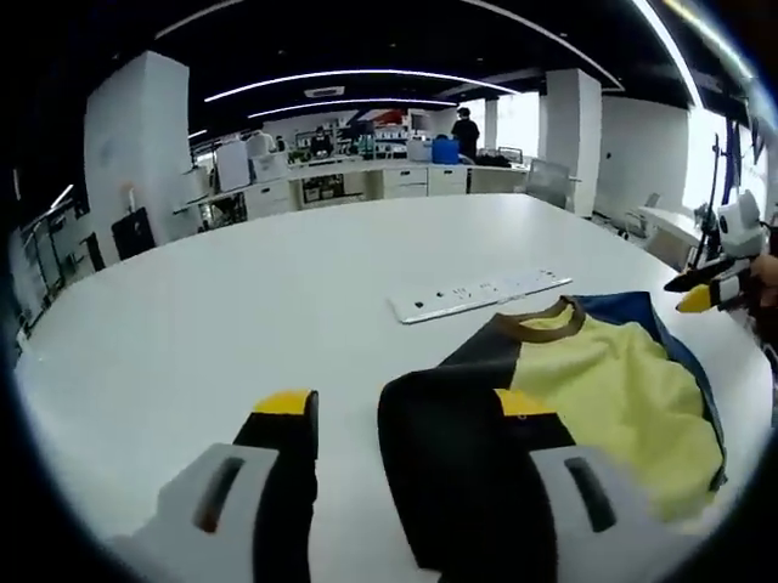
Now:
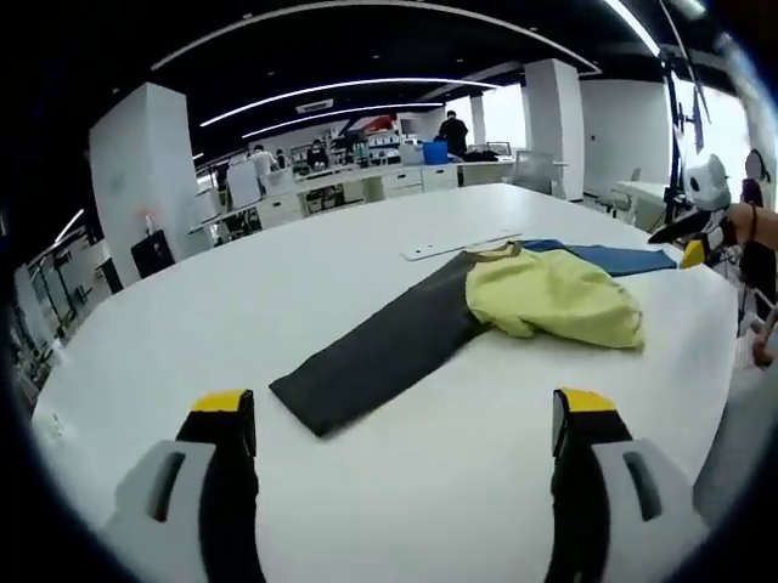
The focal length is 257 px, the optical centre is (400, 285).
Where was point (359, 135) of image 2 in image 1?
[366, 126]
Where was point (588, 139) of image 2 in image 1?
[604, 156]
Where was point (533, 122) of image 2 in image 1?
[549, 132]
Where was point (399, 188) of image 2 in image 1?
[402, 186]
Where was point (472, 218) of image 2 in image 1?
[499, 242]
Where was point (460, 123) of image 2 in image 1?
[472, 124]
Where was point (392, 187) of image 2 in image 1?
[394, 184]
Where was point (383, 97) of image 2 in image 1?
[396, 90]
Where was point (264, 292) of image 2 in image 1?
[185, 339]
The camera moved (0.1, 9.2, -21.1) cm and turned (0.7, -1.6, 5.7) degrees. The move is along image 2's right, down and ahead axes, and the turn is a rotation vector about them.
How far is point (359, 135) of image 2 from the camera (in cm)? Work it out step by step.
In image 1: (366, 126)
Lens distortion: too large to triangulate
Depth: about 523.9 cm
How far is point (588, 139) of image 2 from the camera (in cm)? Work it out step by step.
In image 1: (604, 156)
Lens distortion: too large to triangulate
Depth: about 335.1 cm
